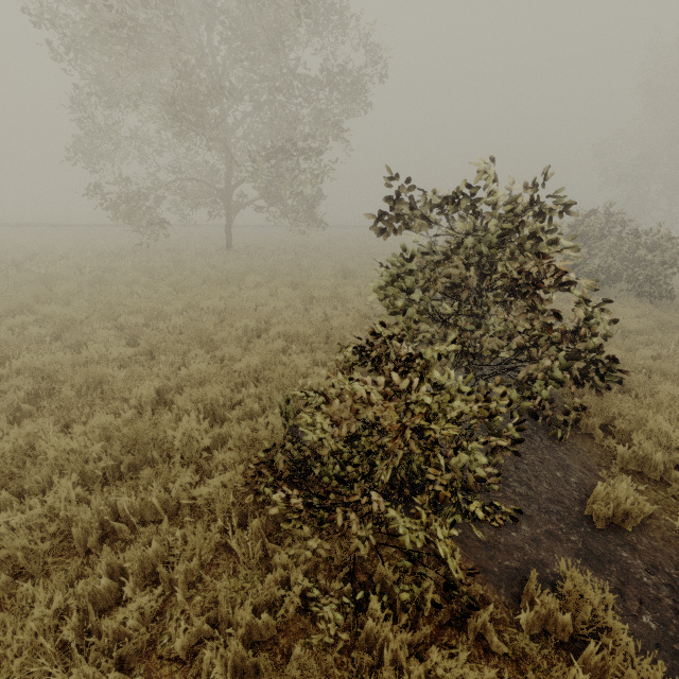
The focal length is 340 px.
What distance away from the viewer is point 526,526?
3.80 metres

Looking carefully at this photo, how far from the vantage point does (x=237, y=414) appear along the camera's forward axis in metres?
5.16

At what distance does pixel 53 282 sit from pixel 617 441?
15.4 metres

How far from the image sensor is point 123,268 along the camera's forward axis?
45.2ft

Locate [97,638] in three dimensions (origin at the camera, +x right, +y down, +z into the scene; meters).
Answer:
(-1.84, 2.26, 2.57)

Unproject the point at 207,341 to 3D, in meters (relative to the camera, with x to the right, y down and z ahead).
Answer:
(-2.89, 0.03, 7.43)

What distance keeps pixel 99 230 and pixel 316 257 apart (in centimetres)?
2012

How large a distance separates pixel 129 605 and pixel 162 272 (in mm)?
13405

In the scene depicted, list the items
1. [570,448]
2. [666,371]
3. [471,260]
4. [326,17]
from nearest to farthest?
[471,260] → [570,448] → [666,371] → [326,17]

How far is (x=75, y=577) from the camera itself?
2893 millimetres

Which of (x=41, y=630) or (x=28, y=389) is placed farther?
(x=28, y=389)

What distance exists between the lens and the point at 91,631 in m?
2.59

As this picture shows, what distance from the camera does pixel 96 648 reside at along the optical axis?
2.39 meters

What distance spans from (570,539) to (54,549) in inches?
204

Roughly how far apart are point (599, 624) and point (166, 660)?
3.31m

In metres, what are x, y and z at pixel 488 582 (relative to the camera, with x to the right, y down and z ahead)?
(1.40, 2.29, 3.20)

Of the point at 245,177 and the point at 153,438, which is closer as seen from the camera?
the point at 153,438

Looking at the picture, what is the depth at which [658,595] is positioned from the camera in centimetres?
316

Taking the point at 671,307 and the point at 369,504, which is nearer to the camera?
the point at 369,504

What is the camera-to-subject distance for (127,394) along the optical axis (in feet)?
16.9

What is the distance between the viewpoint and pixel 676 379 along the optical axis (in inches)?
273

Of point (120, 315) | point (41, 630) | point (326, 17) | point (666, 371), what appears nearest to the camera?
point (41, 630)

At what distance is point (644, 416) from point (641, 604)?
2.91 m
